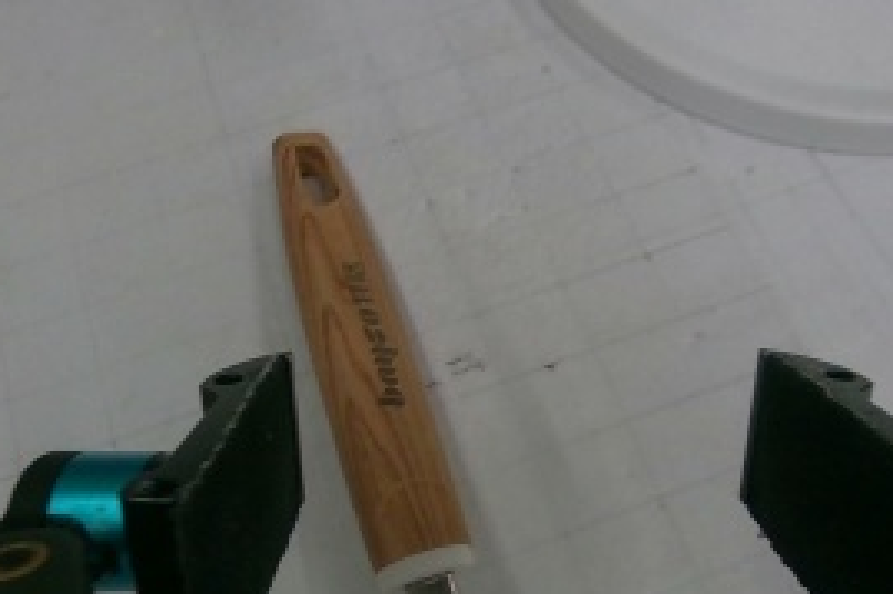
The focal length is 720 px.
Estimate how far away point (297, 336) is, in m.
0.183
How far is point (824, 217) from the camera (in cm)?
18.9
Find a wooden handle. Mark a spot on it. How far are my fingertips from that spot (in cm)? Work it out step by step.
Where the fingertips would meet: at (504, 412), depth ≈ 11.2 cm
Wooden handle: at (356, 330), depth ≈ 15.9 cm
Ahead = object depth − fingertip depth = 15.9 − 11.2 = 4.7 cm
Right of the fingertips ≈ -2.9 cm
Down from the fingertips ≈ -1.5 cm
Distance = √(ahead² + right² + down²) = √(4.7² + (-2.9)² + (-1.5)²) = 5.7 cm
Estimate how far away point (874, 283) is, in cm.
18.2
